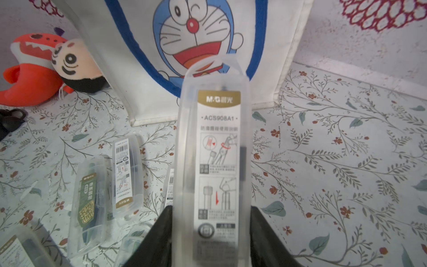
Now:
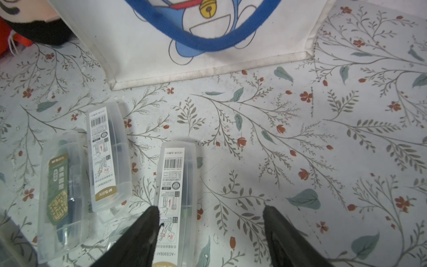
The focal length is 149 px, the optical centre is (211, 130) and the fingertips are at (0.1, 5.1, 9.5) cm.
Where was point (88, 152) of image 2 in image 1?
[111, 172]
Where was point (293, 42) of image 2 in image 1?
[264, 95]
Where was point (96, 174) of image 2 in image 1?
[117, 188]
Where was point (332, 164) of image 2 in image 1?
[294, 182]
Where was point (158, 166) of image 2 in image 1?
[164, 183]
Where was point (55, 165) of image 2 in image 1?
[86, 181]
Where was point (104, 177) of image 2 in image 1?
[124, 190]
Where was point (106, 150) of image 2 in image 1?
[126, 170]
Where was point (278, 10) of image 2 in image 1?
[256, 73]
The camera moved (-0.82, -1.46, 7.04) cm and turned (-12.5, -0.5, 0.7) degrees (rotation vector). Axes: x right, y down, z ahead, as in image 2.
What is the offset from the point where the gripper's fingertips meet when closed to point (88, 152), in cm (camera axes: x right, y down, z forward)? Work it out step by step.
Match in image 1: (111, 172)
Lens distortion: small
With the camera's turn undone = (111, 172) rotated by (12.5, 0.5, -0.7) degrees = (117, 139)
Parallax in x = 117 - 88 = 29 px
Pixels from centre = 117 - 211 = -94 px
Depth = (focal length × move right - pixels from centre × move ahead) / parallax = (149 × (-0.82) - (-94) × 7.04) / 29 = (-122.18 - (-661.76)) / 29 = 539.58 / 29 = 18.6 cm
Right of the camera ≈ -15.4 cm
Down from the camera ≈ 2.5 cm
From the fingertips = (right, down, depth) - fingertips = (-15.4, 2.5, 18.6) - (0.1, 5.1, 9.5) = (-15.5, -2.6, 9.1) cm
Between the fingers? no
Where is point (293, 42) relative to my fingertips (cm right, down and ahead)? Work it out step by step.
Match in image 1: (264, 95)
Lens distortion: small
With the camera's turn undone = (264, 95) rotated by (12.5, 0.5, -0.7) degrees = (269, 57)
Parallax in x = 269 - 293 = -24 px
Pixels from centre = 269 - 211 = 58 px
Depth = (focal length × move right - pixels from centre × move ahead) / parallax = (149 × (-0.82) - 58 × 7.04) / (-24) = (-122.18 - 408.32) / (-24) = -530.5 / (-24) = 22.1 cm
Right of the camera ≈ 12.1 cm
Down from the camera ≈ -12.3 cm
From the fingertips = (right, down, depth) - fingertips = (12.1, -12.3, 22.1) - (0.1, 5.1, 9.5) = (12.0, -17.4, 12.6) cm
Between the fingers? no
